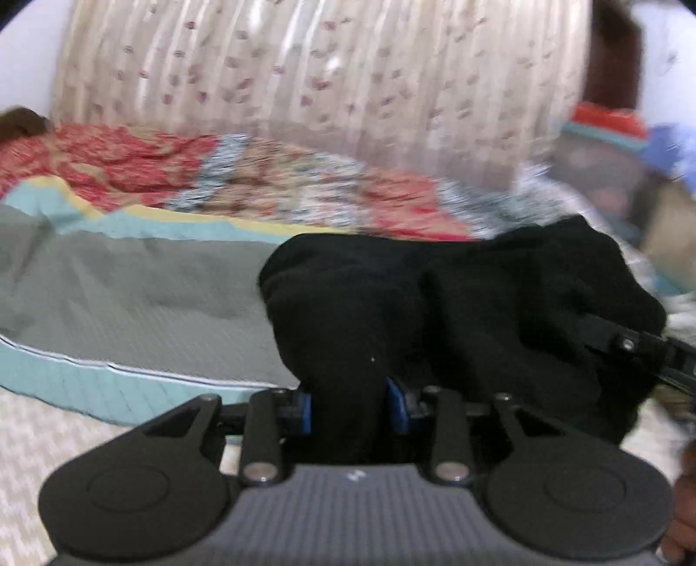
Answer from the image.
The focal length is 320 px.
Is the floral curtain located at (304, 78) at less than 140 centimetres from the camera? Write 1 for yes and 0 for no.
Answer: 1
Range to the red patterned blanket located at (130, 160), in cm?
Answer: 63.1 centimetres.
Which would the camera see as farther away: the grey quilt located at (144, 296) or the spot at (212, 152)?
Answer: The spot at (212, 152).
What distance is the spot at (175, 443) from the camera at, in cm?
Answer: 6.4 centimetres.
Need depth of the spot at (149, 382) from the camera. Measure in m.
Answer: 0.329 metres.
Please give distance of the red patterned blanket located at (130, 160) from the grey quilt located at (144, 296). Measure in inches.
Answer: 19.0 inches.
